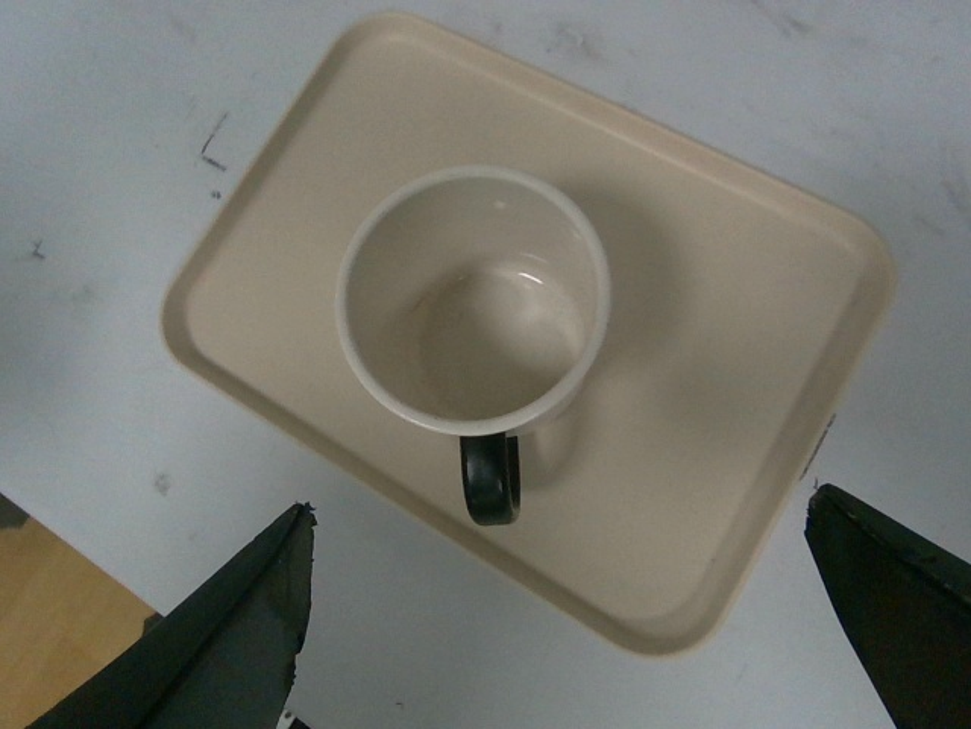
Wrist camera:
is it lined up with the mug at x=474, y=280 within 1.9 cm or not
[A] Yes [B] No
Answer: [B]
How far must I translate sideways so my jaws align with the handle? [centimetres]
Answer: 0.7 cm to the left
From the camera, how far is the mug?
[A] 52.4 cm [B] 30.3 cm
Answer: [B]
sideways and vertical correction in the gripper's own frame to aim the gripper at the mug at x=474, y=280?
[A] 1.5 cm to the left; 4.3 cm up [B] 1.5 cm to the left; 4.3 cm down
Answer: [B]
